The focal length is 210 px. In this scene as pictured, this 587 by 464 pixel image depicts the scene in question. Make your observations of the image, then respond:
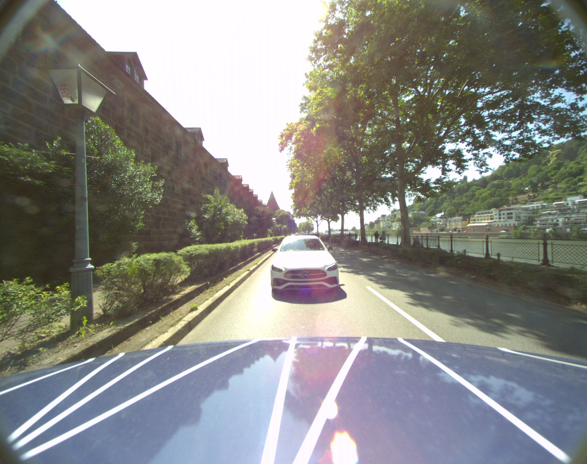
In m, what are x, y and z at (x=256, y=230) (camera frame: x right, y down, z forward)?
(-6.96, -0.58, 37.03)

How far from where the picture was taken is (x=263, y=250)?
1585 cm

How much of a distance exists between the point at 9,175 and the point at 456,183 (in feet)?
91.5

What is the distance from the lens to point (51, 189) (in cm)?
519

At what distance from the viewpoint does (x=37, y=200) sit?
491cm

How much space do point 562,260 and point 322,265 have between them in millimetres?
9677

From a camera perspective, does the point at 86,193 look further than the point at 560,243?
No

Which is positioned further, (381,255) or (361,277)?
(381,255)

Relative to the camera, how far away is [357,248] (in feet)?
65.9

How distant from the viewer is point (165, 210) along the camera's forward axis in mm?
12589

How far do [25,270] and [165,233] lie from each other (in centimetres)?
789

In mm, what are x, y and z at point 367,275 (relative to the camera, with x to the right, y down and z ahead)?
(2818, 1596, 7935)

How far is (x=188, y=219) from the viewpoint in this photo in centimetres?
1444

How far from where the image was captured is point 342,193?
33140 millimetres

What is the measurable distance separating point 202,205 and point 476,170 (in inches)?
845

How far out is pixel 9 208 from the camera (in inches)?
179

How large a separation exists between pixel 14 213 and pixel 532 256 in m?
17.0

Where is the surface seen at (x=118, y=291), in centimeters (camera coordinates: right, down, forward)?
(-281, 91, 329)

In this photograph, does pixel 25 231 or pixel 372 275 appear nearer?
pixel 25 231

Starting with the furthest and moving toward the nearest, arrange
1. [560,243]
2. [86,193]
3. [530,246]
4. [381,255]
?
[381,255] → [530,246] → [560,243] → [86,193]

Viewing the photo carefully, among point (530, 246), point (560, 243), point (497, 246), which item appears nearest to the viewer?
point (560, 243)

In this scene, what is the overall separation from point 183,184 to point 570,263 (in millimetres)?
19923

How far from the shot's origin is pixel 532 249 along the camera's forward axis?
8782 millimetres
